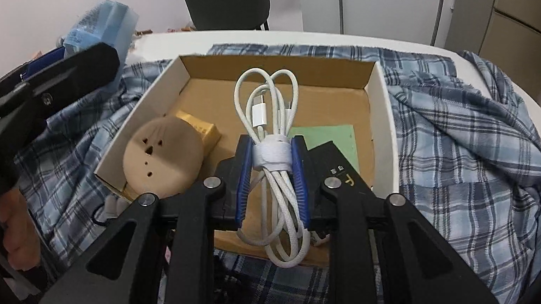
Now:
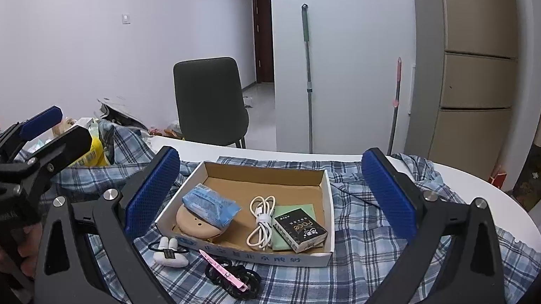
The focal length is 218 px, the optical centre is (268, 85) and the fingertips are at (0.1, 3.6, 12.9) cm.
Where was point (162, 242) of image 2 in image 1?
[108, 206]
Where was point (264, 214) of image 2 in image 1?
[273, 138]
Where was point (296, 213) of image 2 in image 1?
[325, 154]
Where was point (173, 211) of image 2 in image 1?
[120, 150]
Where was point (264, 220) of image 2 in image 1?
[271, 161]
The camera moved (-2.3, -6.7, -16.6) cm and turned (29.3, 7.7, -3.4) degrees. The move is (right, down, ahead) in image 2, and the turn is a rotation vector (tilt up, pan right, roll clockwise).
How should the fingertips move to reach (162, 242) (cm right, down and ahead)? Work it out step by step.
In image 1: (108, 206)
Lens distortion: too large to triangulate
Estimated depth ≈ 21.0 cm
Right of the camera ≈ -14.2 cm
Down from the camera ≈ 21.3 cm
Offset = (right, down, depth) - fingertips = (-14.2, 21.3, 21.0) - (0.1, 3.6, 12.9) = (-14.3, 17.7, 8.1) cm
If I closed now, would that point be between the fingertips? no
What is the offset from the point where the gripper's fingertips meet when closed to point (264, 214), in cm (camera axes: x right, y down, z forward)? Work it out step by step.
In image 1: (273, 138)
Lens distortion: too large to triangulate
Estimated depth ≈ 28.6 cm
Right of the camera ≈ -0.6 cm
Down from the camera ≈ 19.5 cm
Offset = (right, down, depth) - fingertips = (-0.6, 19.5, 28.6) - (0.1, 3.6, 12.9) = (-0.7, 15.9, 15.7) cm
If I closed now, would that point be between the fingertips? no
